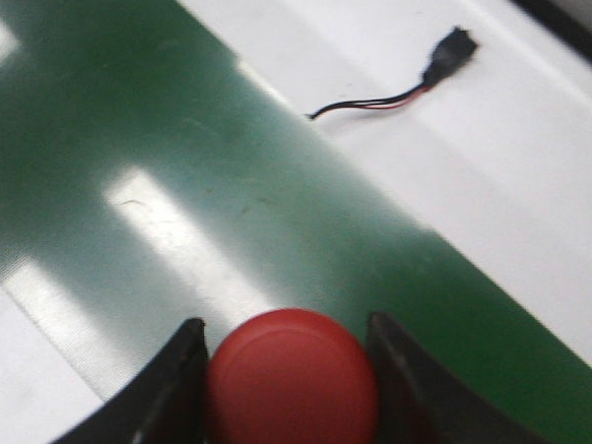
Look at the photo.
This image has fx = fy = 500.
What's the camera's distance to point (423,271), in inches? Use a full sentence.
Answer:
Measured from the camera, point (423,271) is 8.6 inches away.
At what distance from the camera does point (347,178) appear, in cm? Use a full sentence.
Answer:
Point (347,178) is at a depth of 22.8 centimeters.
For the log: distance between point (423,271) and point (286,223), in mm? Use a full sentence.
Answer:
A straight line from point (423,271) to point (286,223) would be 63 millimeters long.
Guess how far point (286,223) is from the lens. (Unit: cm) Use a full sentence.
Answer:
Relative to the camera, point (286,223) sits at a depth of 22.5 centimeters.
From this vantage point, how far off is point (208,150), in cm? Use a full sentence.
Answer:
Measured from the camera, point (208,150) is 23.3 centimeters away.
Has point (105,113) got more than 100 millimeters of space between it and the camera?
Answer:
Yes
